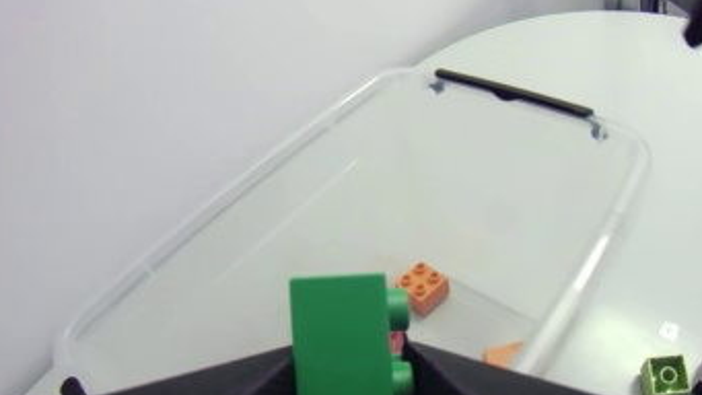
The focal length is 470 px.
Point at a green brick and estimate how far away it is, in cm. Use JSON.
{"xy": [355, 377], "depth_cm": 8.9}
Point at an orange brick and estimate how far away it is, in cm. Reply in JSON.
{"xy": [423, 280], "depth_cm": 37.1}
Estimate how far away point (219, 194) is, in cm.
24.7
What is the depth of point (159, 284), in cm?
23.1
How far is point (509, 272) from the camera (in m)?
0.384
